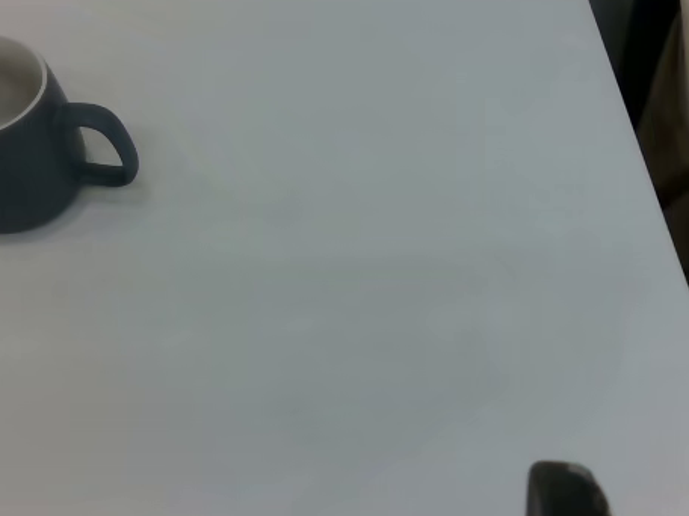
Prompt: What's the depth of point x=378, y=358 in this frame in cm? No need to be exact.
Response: 52 cm

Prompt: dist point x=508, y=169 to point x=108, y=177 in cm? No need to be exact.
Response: 25 cm

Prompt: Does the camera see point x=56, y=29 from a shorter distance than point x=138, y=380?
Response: no

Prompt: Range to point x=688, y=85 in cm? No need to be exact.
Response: 67 cm

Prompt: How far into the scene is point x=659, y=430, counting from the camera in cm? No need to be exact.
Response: 50 cm

